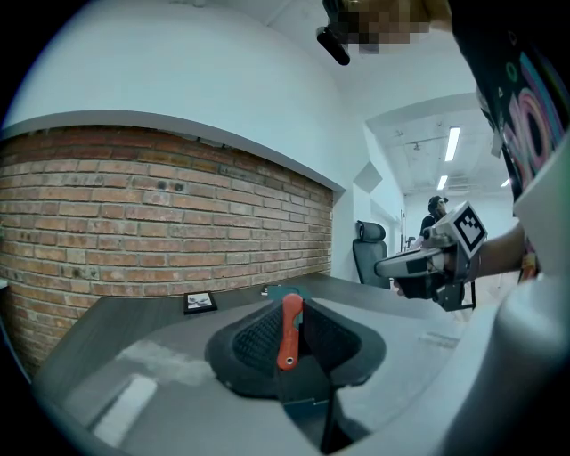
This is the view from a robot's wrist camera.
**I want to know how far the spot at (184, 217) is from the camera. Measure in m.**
Roughly 0.452 m.

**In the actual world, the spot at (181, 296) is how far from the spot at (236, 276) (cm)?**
Around 25.2 cm.

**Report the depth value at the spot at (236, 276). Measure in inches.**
I'd estimate 23.1 in.

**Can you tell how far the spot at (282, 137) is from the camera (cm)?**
The camera is 59.4 cm from the spot at (282, 137).

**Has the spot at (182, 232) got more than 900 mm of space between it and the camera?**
nope

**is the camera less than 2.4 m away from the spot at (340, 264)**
yep

